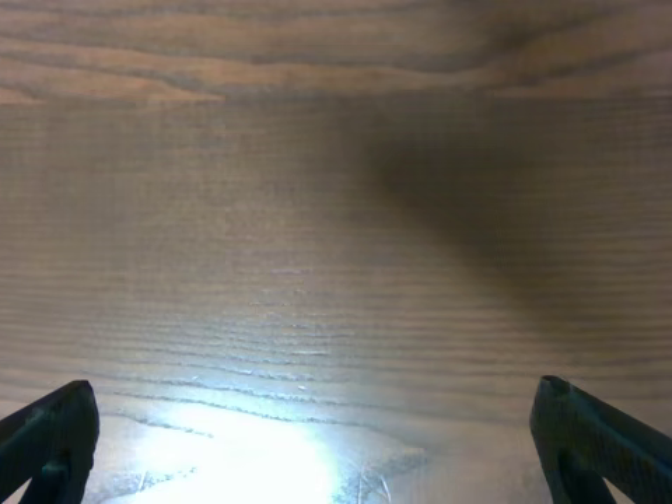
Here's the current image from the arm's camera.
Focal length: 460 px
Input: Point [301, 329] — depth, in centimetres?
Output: 23.2
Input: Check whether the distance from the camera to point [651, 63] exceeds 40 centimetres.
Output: nope
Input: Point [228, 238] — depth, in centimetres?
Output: 23.7
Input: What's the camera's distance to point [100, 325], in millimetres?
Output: 236
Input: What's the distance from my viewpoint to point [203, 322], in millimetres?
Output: 234
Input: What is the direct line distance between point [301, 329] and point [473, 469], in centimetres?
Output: 10.8
